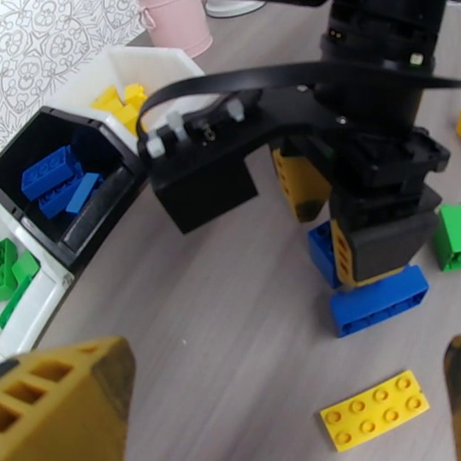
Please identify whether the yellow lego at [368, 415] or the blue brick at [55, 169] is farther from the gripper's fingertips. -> The blue brick.
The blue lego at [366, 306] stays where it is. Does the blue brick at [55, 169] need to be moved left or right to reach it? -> Right.
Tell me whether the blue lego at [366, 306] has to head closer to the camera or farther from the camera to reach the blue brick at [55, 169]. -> Farther.
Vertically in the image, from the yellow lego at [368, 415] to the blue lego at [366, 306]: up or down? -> Up.
